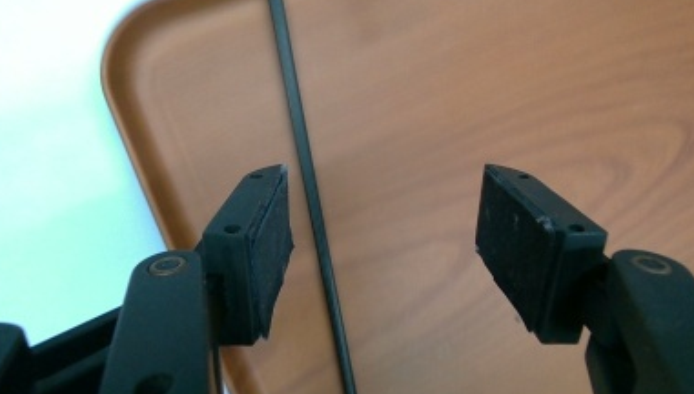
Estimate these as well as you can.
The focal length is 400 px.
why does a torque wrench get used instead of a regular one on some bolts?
It lets you tighten a bolt to a specified torque so it's neither too loose nor overtightened.
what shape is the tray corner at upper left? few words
Smoothly rounded corner
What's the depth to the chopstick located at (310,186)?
6.4 in
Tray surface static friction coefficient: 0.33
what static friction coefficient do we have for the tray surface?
The tray surface's static friction coefficient is 0.33.
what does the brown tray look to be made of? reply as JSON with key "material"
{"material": "wood or wood-look finish"}
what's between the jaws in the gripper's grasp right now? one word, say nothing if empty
Nothing
